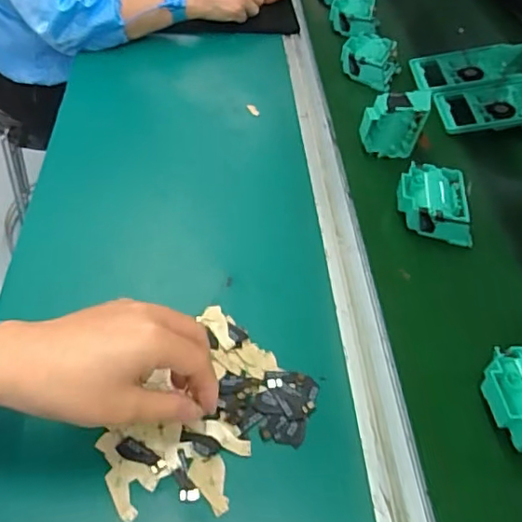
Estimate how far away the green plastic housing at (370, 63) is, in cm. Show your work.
Edges: (340, 63), (398, 63)
True size ≈ 8.4 cm
Size in pixels = 398 - 340 = 58 px
Focal length ≈ 530 px
Distance from the camera = focal length · true size / size in pixels = 530 · 8.4 / 58 = 76.8 cm
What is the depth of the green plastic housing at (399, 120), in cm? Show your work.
Edges: (359, 124), (425, 124)
True size ≈ 7.8 cm
Size in pixels = 425 - 359 = 66 px
Distance from the camera = focal length · true size / size in pixels = 530 · 7.8 / 66 = 62.6 cm
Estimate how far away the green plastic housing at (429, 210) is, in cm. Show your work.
Edges: (434, 165), (434, 239)
True size ≈ 7.9 cm
Size in pixels = 239 - 165 = 74 px
Distance from the camera = focal length · true size / size in pixels = 530 · 7.9 / 74 = 56.6 cm
